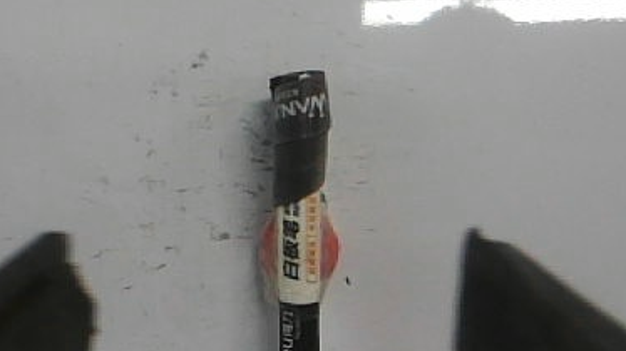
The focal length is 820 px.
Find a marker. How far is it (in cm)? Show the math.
Position in the image: (297, 276)
Endpoints: (261, 264), (337, 264)
Size in the image = 337 - 261 = 76 px
Actual size ≈ 2.8 cm
Distance = focal length * actual size / size in the image = 820 * 2.8 / 76 = 30.2 cm
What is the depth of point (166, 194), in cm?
31.3
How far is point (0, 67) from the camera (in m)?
0.310
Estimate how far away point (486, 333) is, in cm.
10.8
